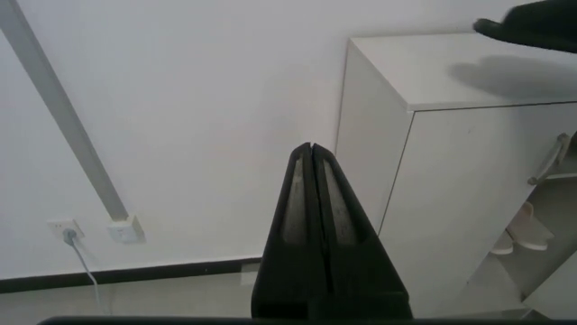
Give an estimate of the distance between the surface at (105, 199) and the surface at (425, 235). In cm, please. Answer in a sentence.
I get 54.3 cm.

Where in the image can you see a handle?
(551, 158)

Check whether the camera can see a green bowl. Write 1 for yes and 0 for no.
0

